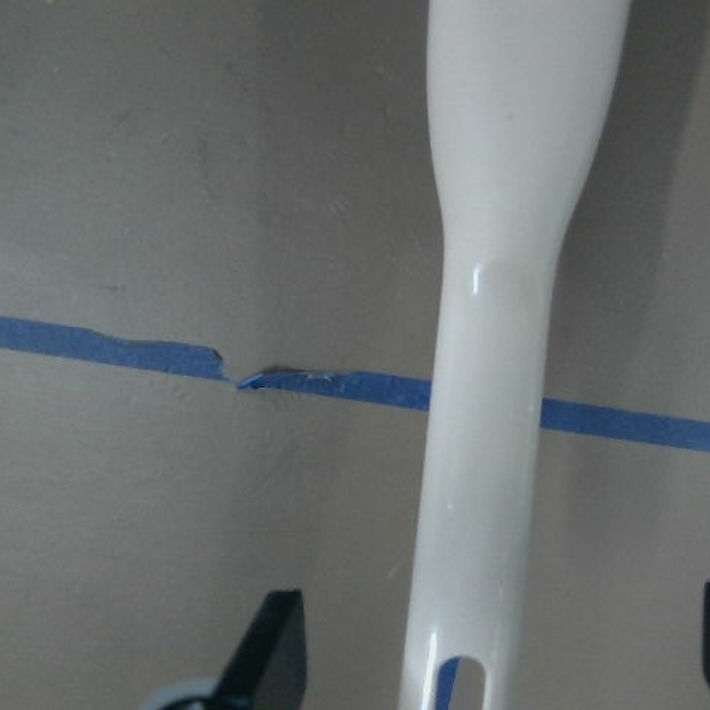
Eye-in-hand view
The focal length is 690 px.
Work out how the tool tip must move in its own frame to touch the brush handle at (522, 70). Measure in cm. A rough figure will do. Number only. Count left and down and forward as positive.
(0, -12, -2)
